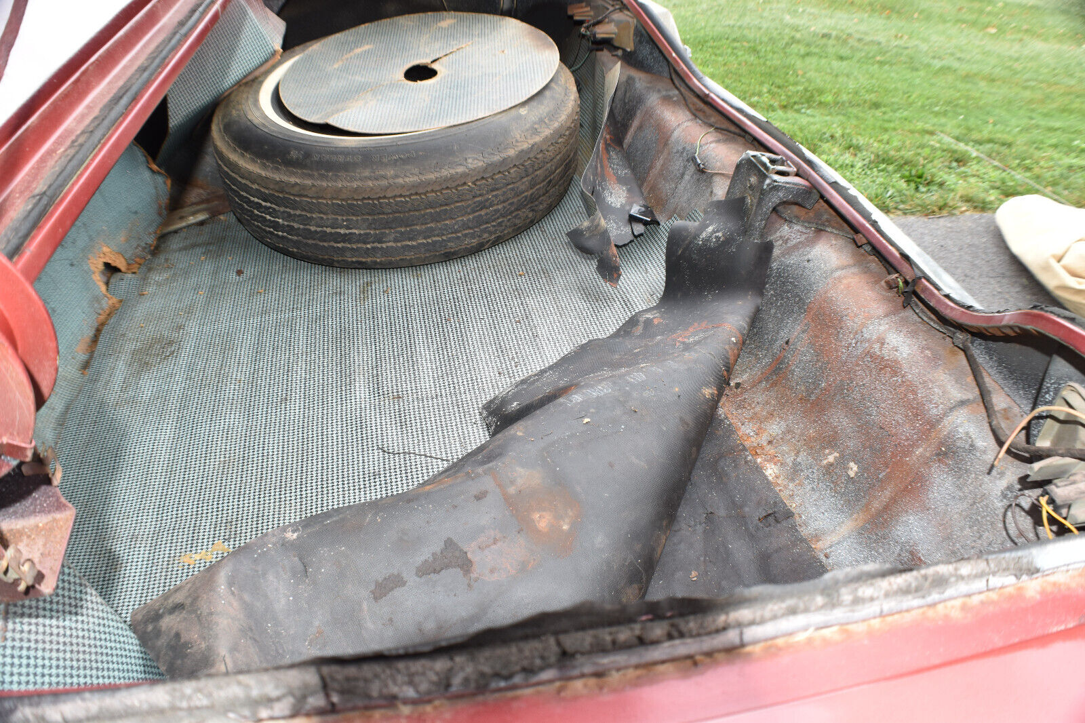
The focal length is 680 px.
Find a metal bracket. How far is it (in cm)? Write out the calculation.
Location: (767, 188)
Endpoints: (727, 188), (814, 188)
Apparent size = 814 - 727 = 87 px
Physical size: about 13.0 cm
Depth = focal length * physical size / apparent size = 680 * 13.0 / 87 = 101.6 cm
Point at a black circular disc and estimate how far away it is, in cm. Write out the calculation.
Location: (418, 73)
Endpoints: (279, 90), (557, 53)
Apparent size = sqrt((557 - 279)^2 + (90 - 53)^2) = 280 px
Physical size: about 58.1 cm
Depth = focal length * physical size / apparent size = 680 * 58.1 / 280 = 141.1 cm
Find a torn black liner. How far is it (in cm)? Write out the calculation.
Location: (507, 495)
Endpoints: (171, 674), (811, 202)
Apparent size = sqrt((811 - 171)^2 + (674 - 202)^2) = 795 px
Physical size: about 88.3 cm
Depth = focal length * physical size / apparent size = 680 * 88.3 / 795 = 75.5 cm
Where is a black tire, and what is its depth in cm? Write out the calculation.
Location: (390, 179)
Endpoints: (225, 182), (569, 173)
Apparent size = sqrt((569 - 225)^2 + (182 - 173)^2) = 344 px
Physical size: about 64.2 cm
Depth = focal length * physical size / apparent size = 680 * 64.2 / 344 = 126.9 cm
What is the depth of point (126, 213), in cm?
136.6
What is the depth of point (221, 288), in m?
1.349
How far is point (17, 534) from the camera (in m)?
0.502
